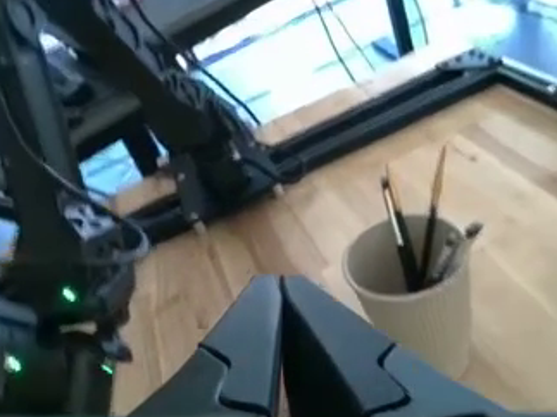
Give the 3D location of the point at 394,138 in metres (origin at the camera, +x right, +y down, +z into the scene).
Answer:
(0.141, -0.087, 0.700)

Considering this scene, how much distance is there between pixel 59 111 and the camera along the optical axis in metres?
0.376

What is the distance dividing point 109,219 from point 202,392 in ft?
1.146

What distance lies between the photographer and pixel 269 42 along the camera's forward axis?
3.579 metres

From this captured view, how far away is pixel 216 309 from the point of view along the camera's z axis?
56.0 cm

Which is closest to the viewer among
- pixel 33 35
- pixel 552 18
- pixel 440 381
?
pixel 440 381

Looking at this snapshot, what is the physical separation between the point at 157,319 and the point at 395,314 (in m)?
0.294

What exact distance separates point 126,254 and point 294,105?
250.6cm

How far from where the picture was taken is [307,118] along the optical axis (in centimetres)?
81.6

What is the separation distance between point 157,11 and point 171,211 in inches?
21.75

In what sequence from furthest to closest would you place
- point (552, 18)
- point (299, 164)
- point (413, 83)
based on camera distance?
point (552, 18), point (413, 83), point (299, 164)

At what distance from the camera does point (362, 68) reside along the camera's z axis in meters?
2.886

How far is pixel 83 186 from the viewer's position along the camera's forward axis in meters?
0.381

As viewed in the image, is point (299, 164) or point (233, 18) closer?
point (299, 164)

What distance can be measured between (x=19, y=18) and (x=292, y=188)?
0.396m

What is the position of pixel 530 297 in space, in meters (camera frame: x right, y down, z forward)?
(0.196, 0.070, 0.455)

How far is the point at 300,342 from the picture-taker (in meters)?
0.083

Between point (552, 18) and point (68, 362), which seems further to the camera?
point (552, 18)

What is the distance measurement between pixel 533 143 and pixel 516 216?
4.60 inches

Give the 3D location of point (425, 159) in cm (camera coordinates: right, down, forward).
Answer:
(16.4, -5.6, 64.6)

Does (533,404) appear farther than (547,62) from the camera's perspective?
No

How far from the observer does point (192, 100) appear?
23.75 inches

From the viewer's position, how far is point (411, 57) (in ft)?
2.780
